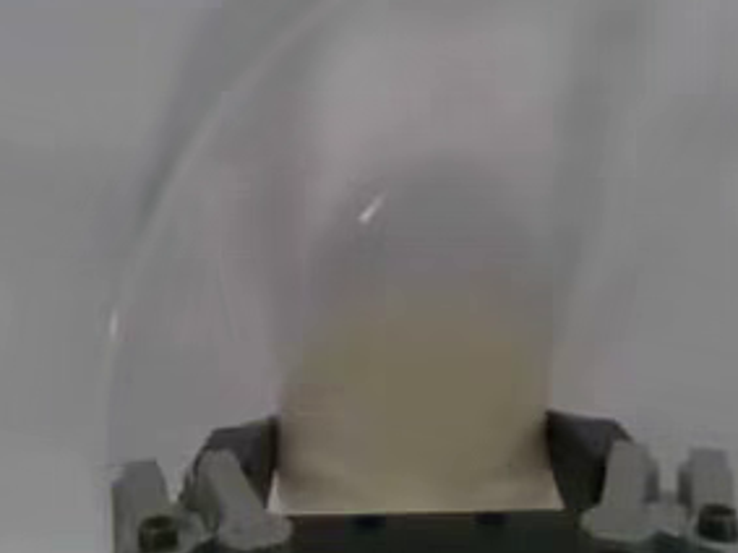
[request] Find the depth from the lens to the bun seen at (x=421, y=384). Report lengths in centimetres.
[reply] The depth is 22.9 centimetres.
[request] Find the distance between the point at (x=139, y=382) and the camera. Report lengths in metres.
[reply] The camera is 0.235 metres from the point at (x=139, y=382).
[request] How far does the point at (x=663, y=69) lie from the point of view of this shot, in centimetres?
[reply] The depth is 23.2 centimetres.
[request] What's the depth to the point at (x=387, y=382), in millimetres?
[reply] Somewhere near 230 millimetres.
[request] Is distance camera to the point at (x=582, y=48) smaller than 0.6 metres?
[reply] Yes.
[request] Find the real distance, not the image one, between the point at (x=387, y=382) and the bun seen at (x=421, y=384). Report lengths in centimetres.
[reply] Close to 0.9 centimetres.
